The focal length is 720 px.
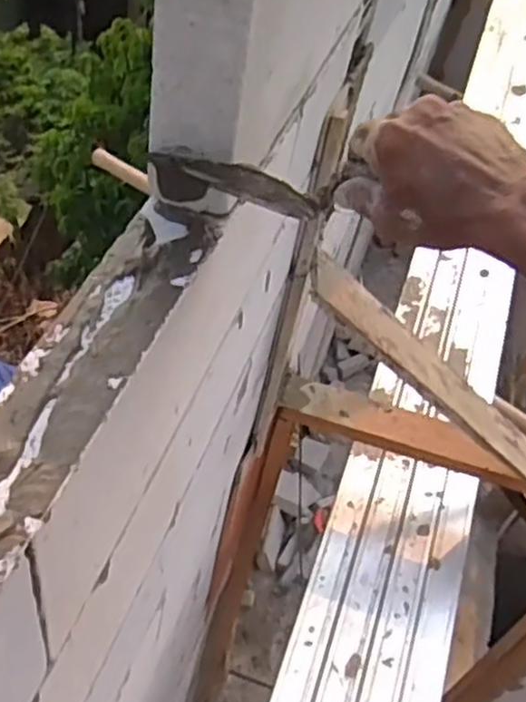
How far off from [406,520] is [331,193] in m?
1.350

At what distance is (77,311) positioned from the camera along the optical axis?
1.724 ft

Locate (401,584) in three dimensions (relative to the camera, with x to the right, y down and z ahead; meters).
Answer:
(0.304, 0.519, 1.606)

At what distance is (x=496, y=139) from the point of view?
1.480ft

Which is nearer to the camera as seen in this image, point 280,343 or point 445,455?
point 280,343

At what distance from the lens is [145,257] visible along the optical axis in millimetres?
572

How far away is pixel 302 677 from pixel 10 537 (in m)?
1.185

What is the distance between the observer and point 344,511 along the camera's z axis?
1727 mm

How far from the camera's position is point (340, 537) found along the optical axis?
5.462 feet

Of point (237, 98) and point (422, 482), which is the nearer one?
point (237, 98)

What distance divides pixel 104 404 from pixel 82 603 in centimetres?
19.3

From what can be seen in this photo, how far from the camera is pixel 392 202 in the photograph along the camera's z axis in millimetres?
462

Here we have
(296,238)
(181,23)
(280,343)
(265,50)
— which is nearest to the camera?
(181,23)

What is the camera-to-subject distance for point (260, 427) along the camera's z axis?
1541 millimetres

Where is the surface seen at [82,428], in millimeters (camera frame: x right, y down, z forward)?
(-116, 50, 452)

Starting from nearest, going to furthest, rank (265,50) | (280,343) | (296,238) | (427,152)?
(427,152) → (265,50) → (296,238) → (280,343)

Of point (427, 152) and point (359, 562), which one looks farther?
point (359, 562)

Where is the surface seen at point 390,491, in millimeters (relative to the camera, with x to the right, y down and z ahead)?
(314, 353, 1823)

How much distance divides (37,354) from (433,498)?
1.488 m

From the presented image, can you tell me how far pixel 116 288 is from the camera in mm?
552

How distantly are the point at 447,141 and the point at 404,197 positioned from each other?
0.128 ft

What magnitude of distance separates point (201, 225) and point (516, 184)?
27.6 centimetres

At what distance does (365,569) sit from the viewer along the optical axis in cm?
161.5
